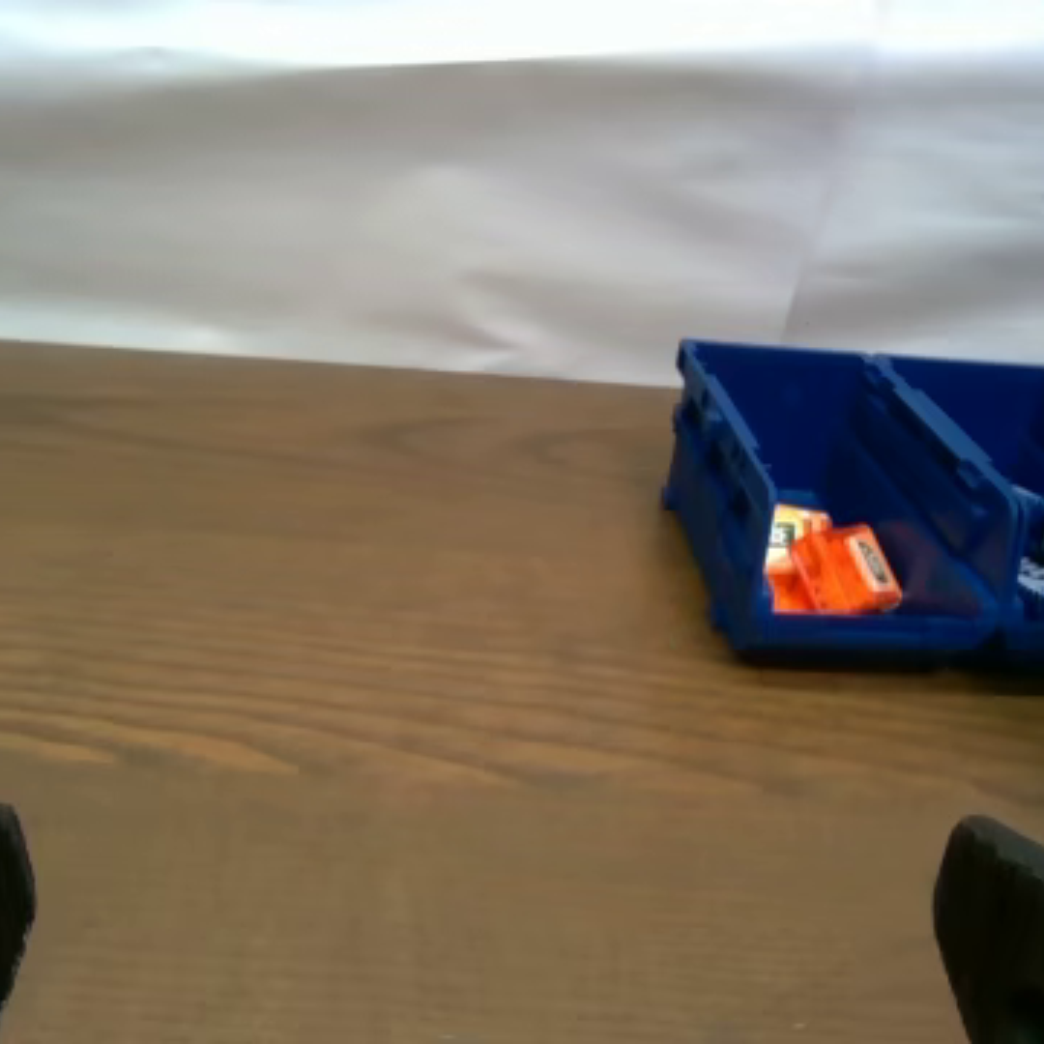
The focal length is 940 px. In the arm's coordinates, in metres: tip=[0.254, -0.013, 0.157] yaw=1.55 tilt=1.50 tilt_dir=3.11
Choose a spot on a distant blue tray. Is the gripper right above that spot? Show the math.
Distant blue tray: at (723, 537)
Going straight down, the gripper lands: below the picture
Error right in the picture ≈ 0.103 m
Error up in the picture ≈ 0.282 m
Picture right, in the arm's axes = (cos(yaw), sin(yaw)) = (cos(1.55), sin(1.55)) = (0.021, 1.000)
Picture up, in the arm's axes = (-sin(yaw), cos(yaw)) = (-1.000, 0.021)
Move = error right × picture right + error up × picture up = 0.103 × (0.021, 1.000) + 0.282 × (-1.000, 0.021) = (-0.280, 0.109) m
Target = tip + move = (0.254, -0.013) + (-0.280, 0.109) = (-0.026, 0.096) m
Distance to move = √((-0.280)² + 0.109²) = 0.300 m
Lined up (within 0.02 m)? 0.300 ≥ 0.02, so no
